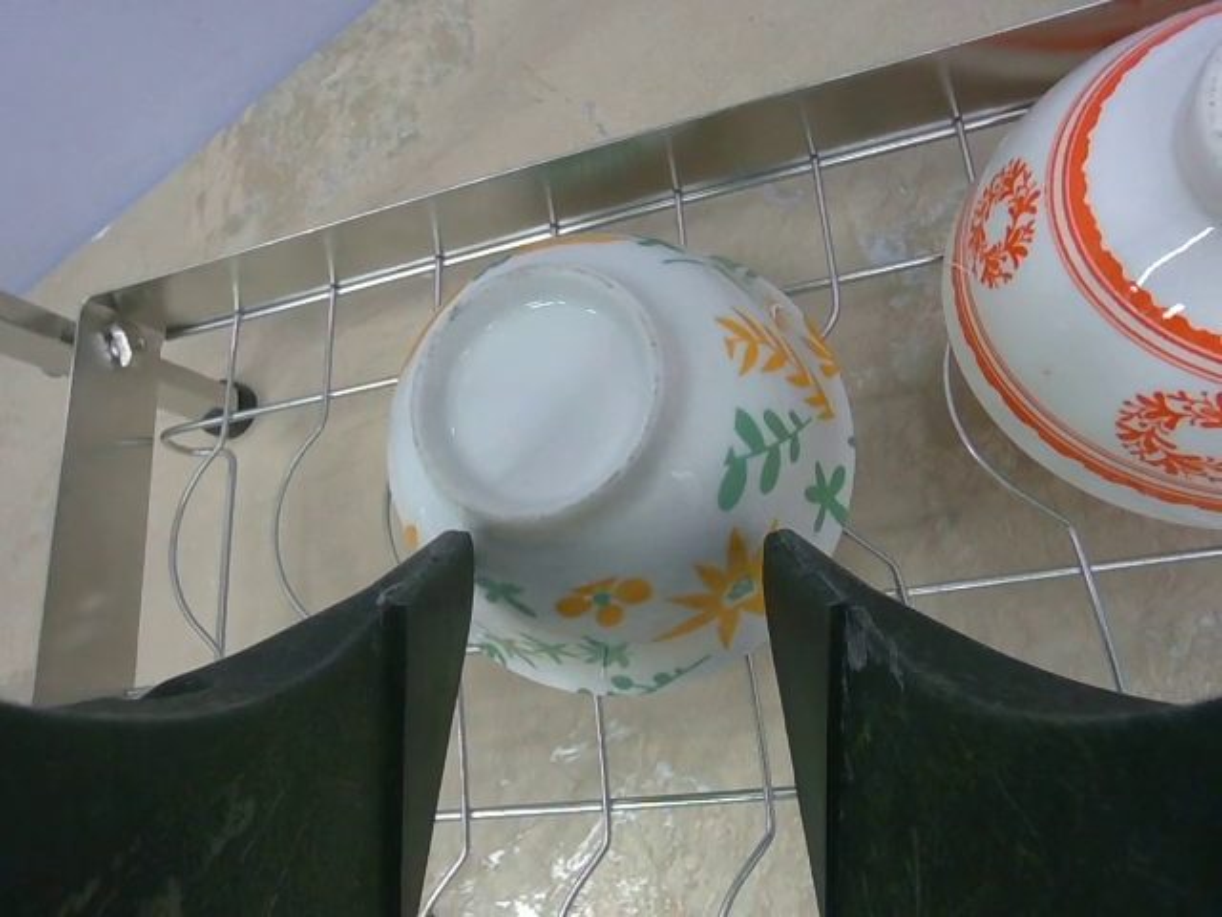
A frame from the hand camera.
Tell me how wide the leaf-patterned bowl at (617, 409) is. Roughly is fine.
Somewhere near 10 cm.

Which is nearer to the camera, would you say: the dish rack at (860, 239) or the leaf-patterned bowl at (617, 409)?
Closer: the leaf-patterned bowl

